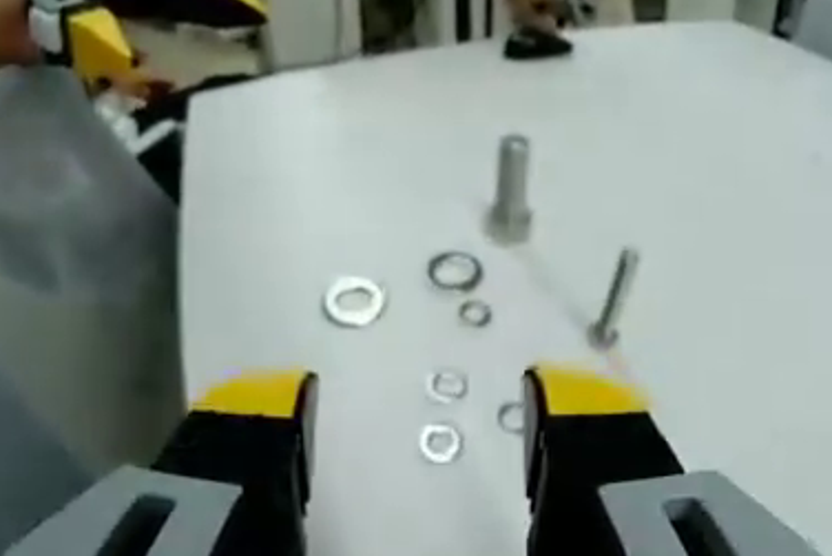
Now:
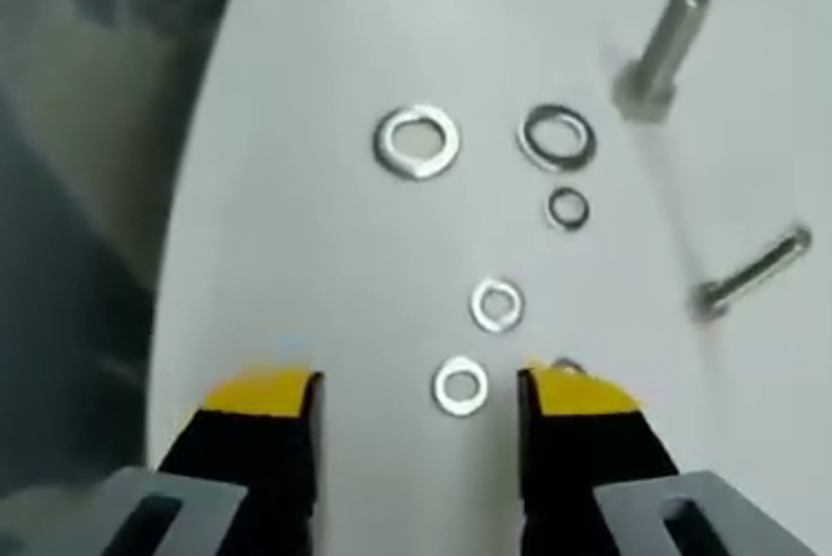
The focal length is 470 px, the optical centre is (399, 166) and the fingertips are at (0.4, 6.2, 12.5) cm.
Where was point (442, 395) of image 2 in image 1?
[426, 450]
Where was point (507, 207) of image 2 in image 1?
[431, 324]
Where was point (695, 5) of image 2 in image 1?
[522, 147]
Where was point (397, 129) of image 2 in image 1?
[337, 298]
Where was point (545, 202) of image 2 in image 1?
[457, 314]
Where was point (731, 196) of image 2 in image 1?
[595, 264]
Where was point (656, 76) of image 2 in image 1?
[510, 207]
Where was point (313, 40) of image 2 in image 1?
[254, 252]
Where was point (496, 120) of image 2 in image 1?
[406, 274]
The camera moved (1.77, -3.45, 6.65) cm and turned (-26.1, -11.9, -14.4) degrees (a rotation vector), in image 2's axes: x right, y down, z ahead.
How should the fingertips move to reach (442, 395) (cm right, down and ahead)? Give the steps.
Same point in image 1: (426, 450)
Lens distortion: too large to triangulate
Estimated depth ~ 13.6 cm
Right of the camera ~ 1.3 cm
Down from the camera ~ 7.2 cm
Offset = (right, down, depth) - fingertips = (1.3, 7.2, 13.6) - (0.4, 6.2, 12.5) = (0.9, 1.0, 1.1) cm
If I closed now, would that point be between the fingertips? maybe
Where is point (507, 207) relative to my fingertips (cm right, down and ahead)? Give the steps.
Same point in image 1: (431, 324)
Lens distortion: too large to triangulate
Estimated depth ~ 17.5 cm
Right of the camera = (x - centre x) * depth / focal length = (507 - 399) * 17.5 / 470 = 4.0 cm
Down from the camera = (y - centre y) * depth / focal length = (207 - 166) * 17.5 / 470 = 1.5 cm
Offset = (right, down, depth) - fingertips = (4.0, 1.5, 17.5) - (0.4, 6.2, 12.5) = (3.6, -4.7, 5.0) cm
If I closed now, would that point be between the fingertips? no
